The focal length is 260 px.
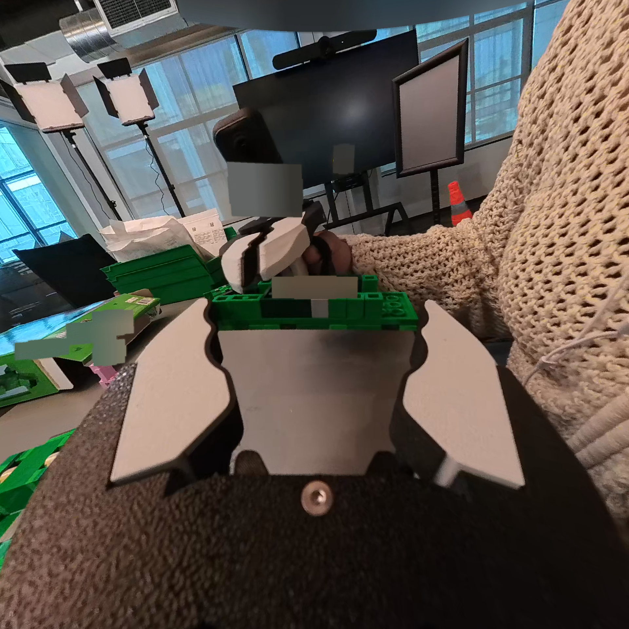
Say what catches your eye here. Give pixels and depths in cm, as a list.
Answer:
- knit sleeve (425, 258): 29.1 cm
- flat green lego assembly (314, 311): 12.2 cm
- table (37, 418): 33.7 cm

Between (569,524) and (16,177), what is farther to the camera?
(16,177)

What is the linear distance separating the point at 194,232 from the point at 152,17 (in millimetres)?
3238

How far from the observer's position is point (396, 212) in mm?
4137

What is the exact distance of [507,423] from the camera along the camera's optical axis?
0.067 m

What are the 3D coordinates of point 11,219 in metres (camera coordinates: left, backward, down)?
(4.085, -3.563, -1.281)

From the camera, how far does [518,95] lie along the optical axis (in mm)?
3757

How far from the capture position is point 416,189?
4000mm

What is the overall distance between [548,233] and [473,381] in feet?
0.493

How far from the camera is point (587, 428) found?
0.118m

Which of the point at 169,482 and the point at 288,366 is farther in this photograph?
the point at 288,366

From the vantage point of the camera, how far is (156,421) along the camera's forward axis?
6.7cm

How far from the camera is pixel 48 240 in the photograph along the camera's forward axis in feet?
12.213

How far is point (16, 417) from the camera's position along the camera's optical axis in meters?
0.356

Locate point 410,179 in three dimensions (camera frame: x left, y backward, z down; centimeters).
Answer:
(-142.7, -391.5, -200.0)

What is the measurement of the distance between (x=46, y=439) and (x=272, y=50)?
4.638m

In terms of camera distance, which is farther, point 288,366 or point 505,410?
point 288,366

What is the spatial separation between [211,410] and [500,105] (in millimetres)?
5501
